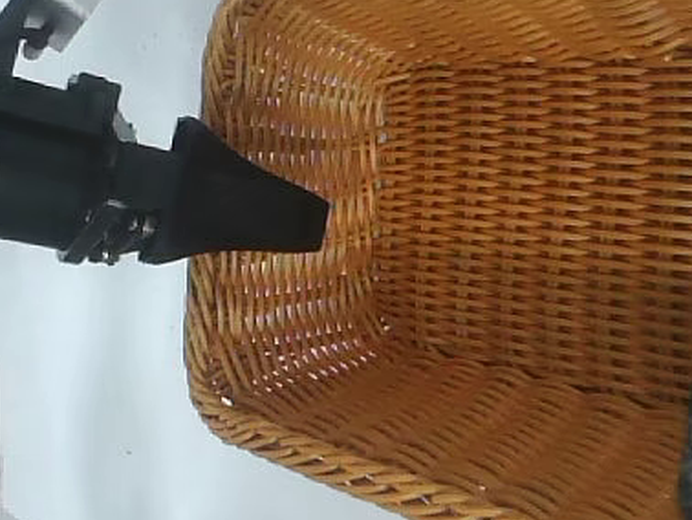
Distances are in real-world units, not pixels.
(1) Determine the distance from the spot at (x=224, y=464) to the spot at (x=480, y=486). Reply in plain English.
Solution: 25.6 centimeters or so.
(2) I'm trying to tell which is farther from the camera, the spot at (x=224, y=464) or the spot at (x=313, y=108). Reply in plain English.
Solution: The spot at (x=224, y=464) is the more distant one.
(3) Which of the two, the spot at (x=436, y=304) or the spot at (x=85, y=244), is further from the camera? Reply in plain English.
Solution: The spot at (x=436, y=304) is more distant.
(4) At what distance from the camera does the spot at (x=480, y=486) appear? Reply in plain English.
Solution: Looks like 28.4 centimeters.
